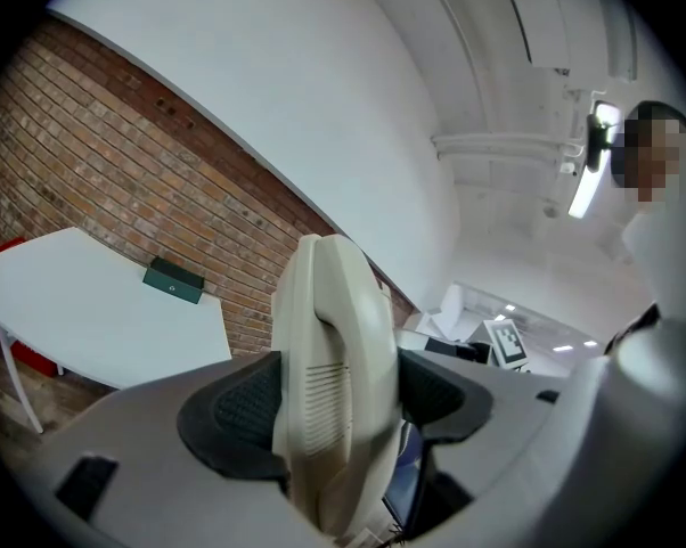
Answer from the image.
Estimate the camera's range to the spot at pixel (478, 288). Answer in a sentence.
The camera is separated from the spot at pixel (478, 288) by 2.38 m.

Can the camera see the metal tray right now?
no

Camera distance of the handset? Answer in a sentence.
The distance between the camera and the handset comes out to 0.08 m.

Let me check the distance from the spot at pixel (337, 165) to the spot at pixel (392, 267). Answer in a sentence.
The distance separating the spot at pixel (337, 165) and the spot at pixel (392, 267) is roughly 0.99 m.

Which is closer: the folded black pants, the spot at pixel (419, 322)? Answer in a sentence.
This photo doesn't show any folded black pants.

